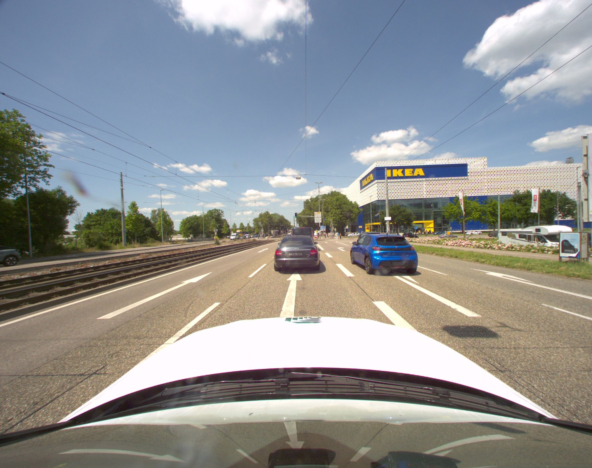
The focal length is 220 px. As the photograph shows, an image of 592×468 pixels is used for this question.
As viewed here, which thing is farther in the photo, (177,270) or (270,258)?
(270,258)

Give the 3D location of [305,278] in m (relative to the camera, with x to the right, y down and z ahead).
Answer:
(0.20, 1.53, 7.57)

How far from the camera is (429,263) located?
10269 mm

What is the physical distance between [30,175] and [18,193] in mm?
3676

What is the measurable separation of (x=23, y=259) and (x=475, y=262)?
1105 inches

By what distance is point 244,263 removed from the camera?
1128cm

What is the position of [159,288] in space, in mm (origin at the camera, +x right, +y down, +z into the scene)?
(-4049, 1588, 6354)

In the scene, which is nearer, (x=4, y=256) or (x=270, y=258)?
(x=270, y=258)

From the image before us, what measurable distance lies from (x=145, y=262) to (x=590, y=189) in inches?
968

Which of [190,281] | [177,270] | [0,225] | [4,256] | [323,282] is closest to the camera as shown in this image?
[323,282]

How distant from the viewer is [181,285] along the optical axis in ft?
21.9

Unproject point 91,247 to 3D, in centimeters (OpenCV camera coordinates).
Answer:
(-2794, 198, 2969)

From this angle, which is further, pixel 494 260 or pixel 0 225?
pixel 0 225

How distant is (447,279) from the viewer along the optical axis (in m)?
6.91

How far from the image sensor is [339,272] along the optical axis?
819 cm

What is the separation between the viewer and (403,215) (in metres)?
79.2

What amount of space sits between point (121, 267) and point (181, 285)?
313 inches

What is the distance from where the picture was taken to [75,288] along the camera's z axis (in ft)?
22.3

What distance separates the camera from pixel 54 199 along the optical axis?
2424 centimetres

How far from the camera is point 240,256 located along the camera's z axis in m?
15.4

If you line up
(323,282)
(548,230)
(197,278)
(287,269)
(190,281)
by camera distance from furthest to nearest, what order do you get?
(548,230)
(287,269)
(197,278)
(190,281)
(323,282)

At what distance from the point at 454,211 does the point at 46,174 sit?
99.0 m

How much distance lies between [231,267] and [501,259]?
39.9 feet
